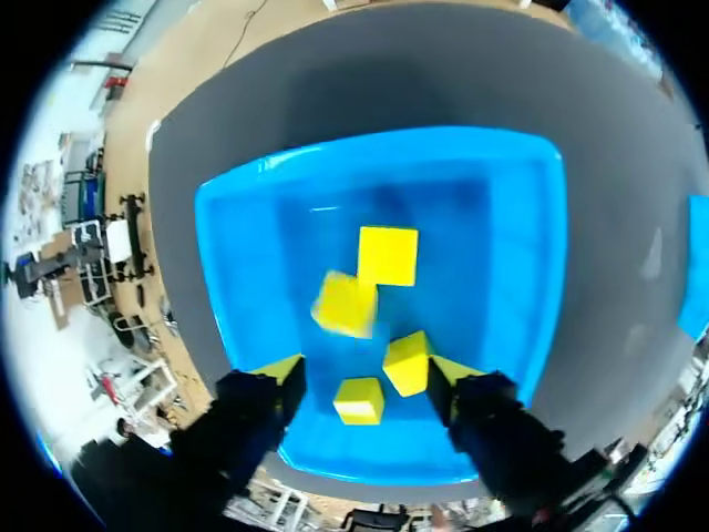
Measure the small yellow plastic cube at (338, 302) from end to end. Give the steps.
True size ≈ 3.3 cm
Edge pixels: (318, 297), (375, 313)
Size in pixels = √((375 - 318)² + (313 - 297)²) = 59 px
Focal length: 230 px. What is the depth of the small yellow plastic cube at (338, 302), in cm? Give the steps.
Distance from the camera = focal length × true size / size in pixels = 230 × 3.3 / 59 = 12.9 cm
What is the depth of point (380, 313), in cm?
16.3
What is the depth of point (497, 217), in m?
0.123
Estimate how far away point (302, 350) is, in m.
0.184
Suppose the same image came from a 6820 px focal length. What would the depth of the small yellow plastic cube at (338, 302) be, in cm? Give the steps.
Distance from the camera = focal length × true size / size in pixels = 6820 × 3.3 / 59 = 381.5 cm
